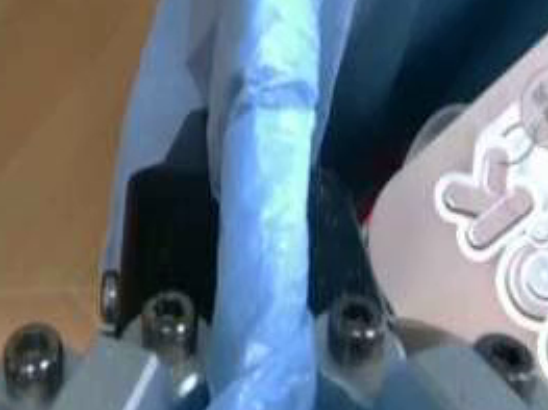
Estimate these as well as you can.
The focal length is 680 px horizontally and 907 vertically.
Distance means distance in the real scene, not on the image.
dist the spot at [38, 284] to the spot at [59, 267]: 3 cm.
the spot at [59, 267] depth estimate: 78 cm.
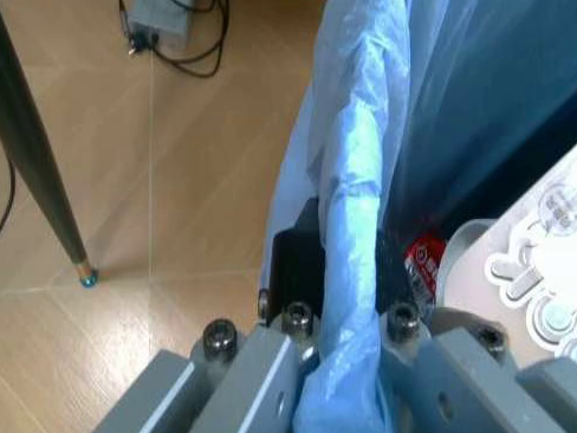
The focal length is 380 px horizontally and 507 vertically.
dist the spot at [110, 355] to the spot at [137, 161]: 29 cm.
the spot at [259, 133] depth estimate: 88 cm.
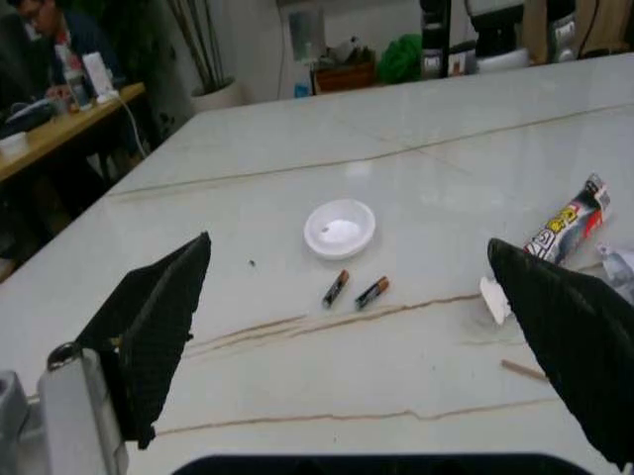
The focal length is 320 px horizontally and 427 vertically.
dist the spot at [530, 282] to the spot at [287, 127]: 65 cm.
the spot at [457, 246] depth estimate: 35 cm.
